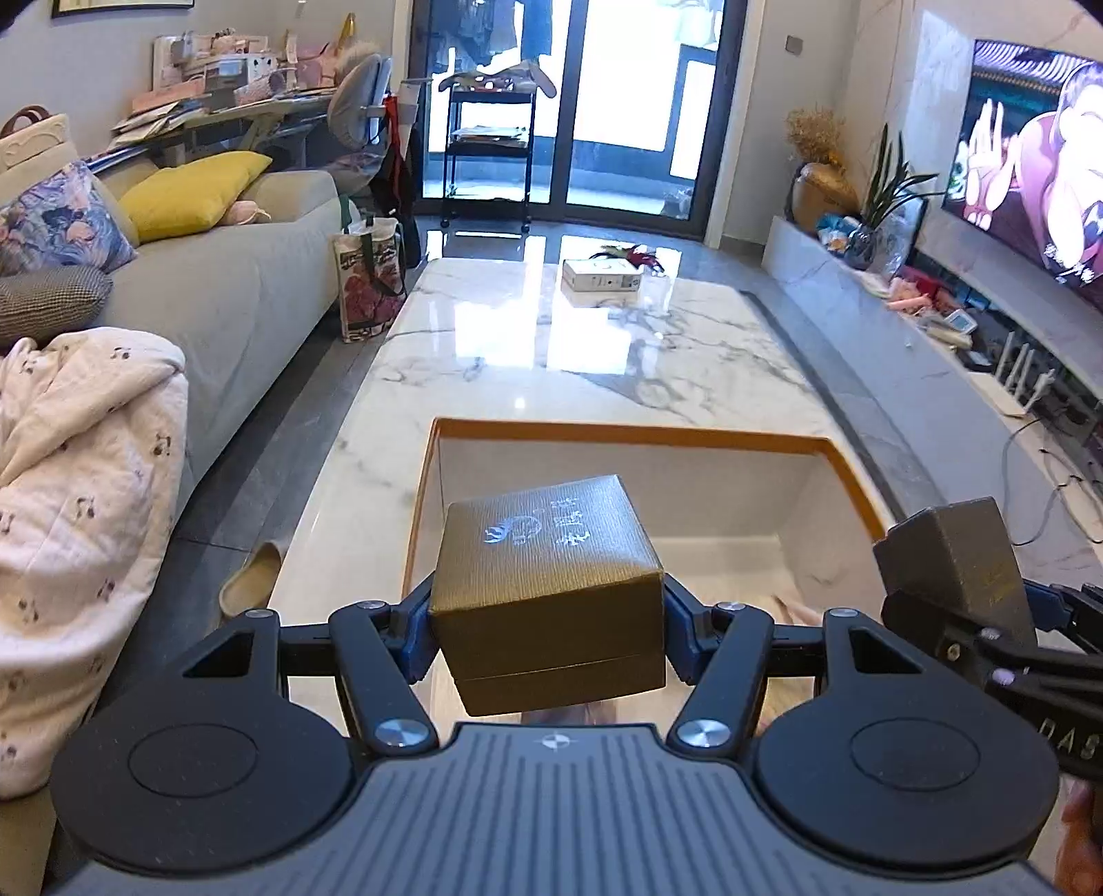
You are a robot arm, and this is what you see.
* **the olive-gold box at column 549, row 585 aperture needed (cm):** 5
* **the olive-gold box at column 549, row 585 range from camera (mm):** 112
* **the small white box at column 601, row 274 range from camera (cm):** 80
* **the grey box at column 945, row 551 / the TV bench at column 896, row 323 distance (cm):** 164
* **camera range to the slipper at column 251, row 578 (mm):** 744
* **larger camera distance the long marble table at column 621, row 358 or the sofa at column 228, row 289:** sofa
